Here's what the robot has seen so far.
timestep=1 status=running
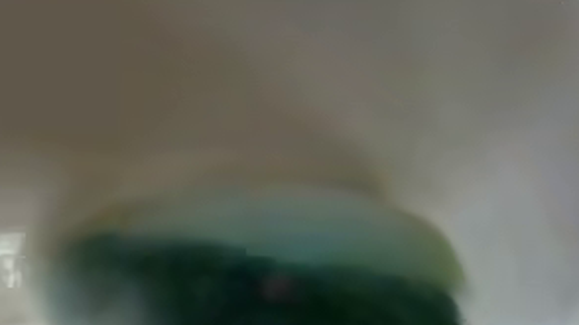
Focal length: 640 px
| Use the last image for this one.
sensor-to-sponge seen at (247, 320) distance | 86 millimetres |
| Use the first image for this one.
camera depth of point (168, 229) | 81 millimetres |
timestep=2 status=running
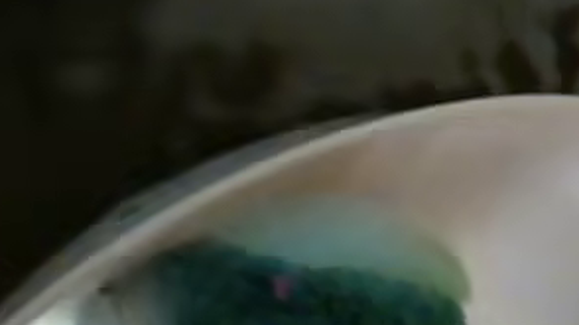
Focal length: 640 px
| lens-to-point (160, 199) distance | 83 millimetres |
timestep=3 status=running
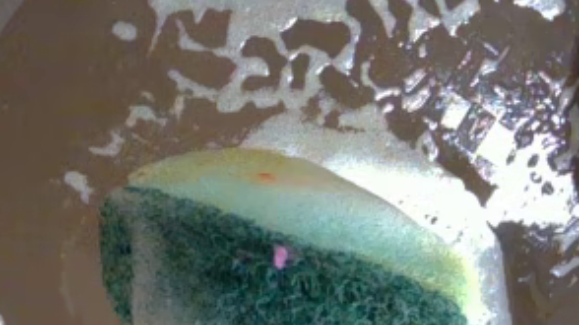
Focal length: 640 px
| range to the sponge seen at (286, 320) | 79 millimetres |
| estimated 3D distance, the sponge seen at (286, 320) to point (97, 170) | 106 millimetres |
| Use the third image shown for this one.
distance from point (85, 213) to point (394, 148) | 94 millimetres |
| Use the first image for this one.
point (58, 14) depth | 67 millimetres |
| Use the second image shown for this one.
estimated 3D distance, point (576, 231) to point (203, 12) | 74 millimetres |
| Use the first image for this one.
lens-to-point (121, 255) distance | 80 millimetres |
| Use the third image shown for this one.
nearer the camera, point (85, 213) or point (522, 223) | point (85, 213) |
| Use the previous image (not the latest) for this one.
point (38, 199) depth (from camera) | 79 millimetres |
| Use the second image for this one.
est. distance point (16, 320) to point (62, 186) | 19 millimetres |
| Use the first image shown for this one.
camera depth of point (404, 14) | 83 millimetres |
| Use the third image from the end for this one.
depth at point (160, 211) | 80 millimetres |
